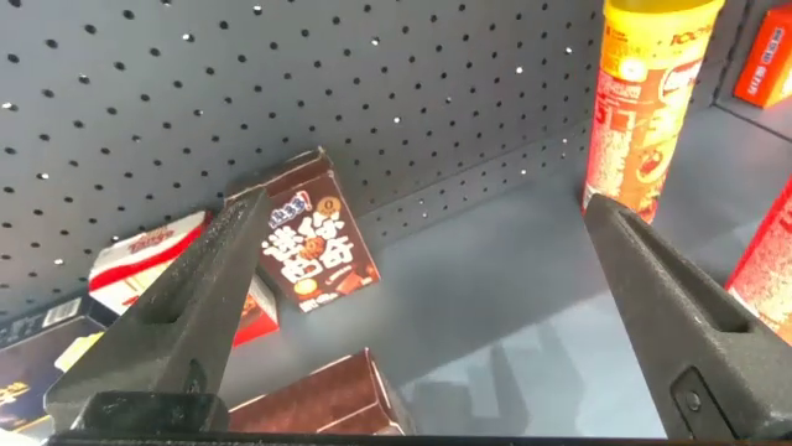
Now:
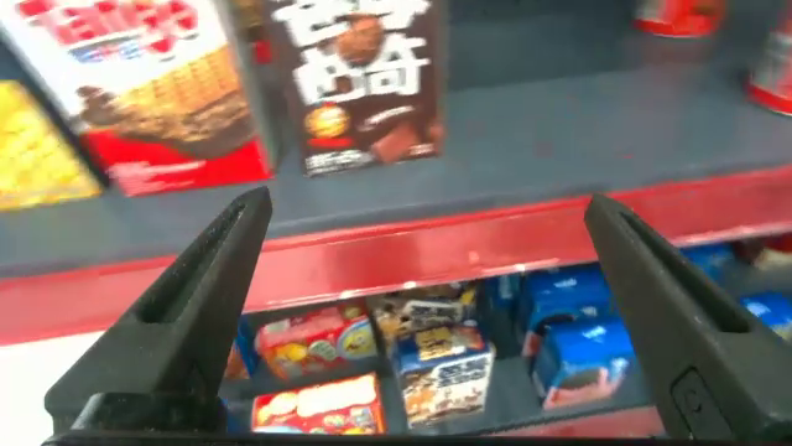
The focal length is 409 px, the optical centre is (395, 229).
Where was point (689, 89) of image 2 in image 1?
hidden
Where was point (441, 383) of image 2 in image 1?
out of view
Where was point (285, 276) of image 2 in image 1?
out of view
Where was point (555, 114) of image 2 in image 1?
[537, 394]
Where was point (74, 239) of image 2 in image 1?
out of view
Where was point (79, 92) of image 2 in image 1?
out of view
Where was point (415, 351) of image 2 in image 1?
out of view
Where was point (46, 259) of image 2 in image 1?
out of view
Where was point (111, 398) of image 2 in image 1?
on the gripper
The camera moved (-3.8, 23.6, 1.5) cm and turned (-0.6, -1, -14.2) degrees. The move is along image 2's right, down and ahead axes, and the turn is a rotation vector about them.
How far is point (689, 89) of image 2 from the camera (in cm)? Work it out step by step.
In image 1: hidden, so can't triangulate
Depth by eye ≈ 31.5 cm
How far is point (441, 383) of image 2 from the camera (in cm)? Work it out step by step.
In image 1: out of view, so can't triangulate
Depth by eye ≈ 45.5 cm
